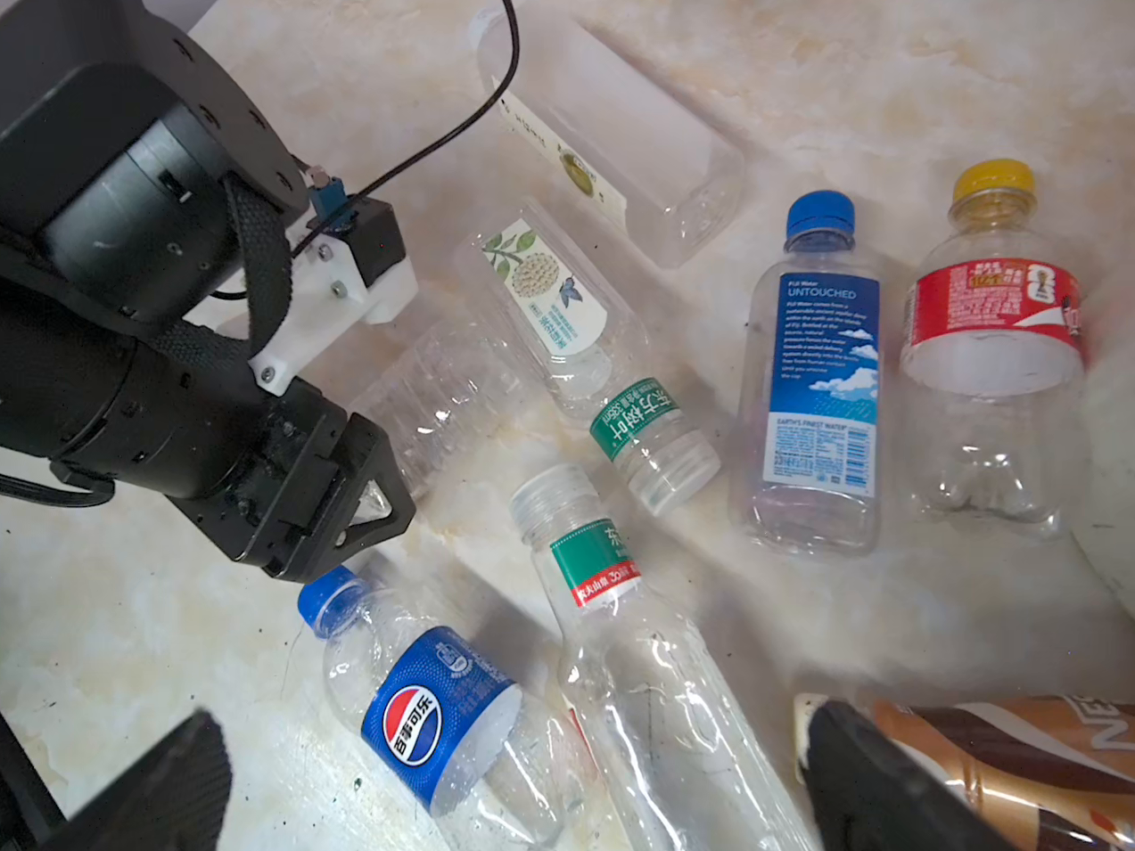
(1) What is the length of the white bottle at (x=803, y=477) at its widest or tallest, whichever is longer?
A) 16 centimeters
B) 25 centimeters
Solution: A
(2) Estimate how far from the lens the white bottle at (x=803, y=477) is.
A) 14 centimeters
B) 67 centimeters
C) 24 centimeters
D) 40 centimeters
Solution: C
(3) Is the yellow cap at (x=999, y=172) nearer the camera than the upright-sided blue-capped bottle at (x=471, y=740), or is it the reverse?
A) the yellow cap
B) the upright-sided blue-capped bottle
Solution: B
